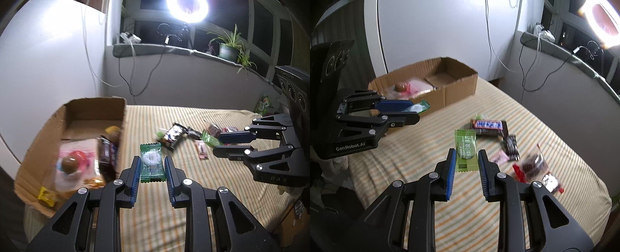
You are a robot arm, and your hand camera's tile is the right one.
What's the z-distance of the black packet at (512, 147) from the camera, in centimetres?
It's 20.4 centimetres away.
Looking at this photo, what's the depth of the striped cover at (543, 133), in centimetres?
24.1 centimetres or so.
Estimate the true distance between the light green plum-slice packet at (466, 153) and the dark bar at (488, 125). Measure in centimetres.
Close to 11.4 centimetres.
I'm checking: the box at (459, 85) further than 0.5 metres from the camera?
No.
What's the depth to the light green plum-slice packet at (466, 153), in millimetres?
It's about 121 millimetres away.
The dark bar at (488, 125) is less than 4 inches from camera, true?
No.
